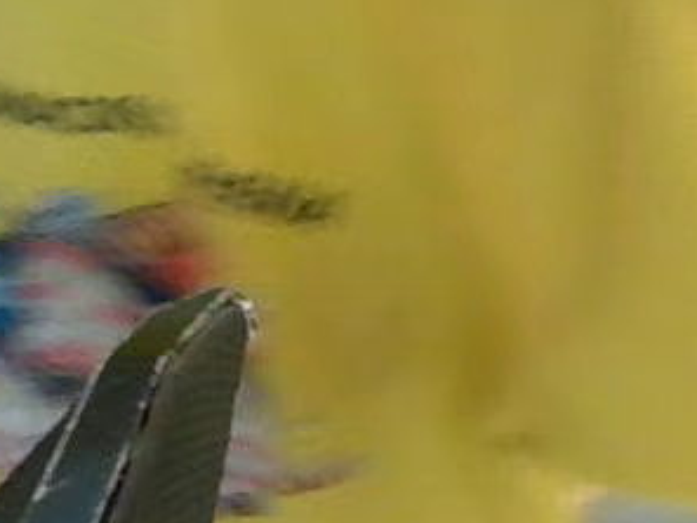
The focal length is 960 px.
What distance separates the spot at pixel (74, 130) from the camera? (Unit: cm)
The depth is 31.4 cm.
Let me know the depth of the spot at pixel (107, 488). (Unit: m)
Looks like 0.078 m.
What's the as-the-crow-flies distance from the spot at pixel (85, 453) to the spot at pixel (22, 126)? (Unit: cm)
Looks like 25.9 cm.
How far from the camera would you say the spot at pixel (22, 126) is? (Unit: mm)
The spot at pixel (22, 126) sits about 320 mm away.
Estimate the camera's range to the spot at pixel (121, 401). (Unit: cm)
That's 8.7 cm.
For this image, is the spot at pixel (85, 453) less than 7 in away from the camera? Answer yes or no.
Yes
